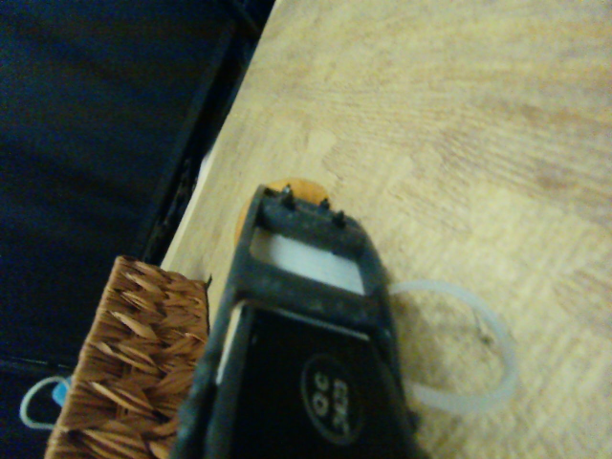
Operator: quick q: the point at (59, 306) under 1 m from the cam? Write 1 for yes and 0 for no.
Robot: 1
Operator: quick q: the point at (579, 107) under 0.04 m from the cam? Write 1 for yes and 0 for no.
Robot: 0
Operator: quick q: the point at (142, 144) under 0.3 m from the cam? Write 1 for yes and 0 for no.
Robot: 0
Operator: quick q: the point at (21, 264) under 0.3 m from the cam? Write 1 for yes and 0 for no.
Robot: 0
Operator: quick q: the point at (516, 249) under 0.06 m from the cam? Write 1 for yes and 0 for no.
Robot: 0
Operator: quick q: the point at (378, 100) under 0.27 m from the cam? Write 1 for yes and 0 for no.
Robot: 1
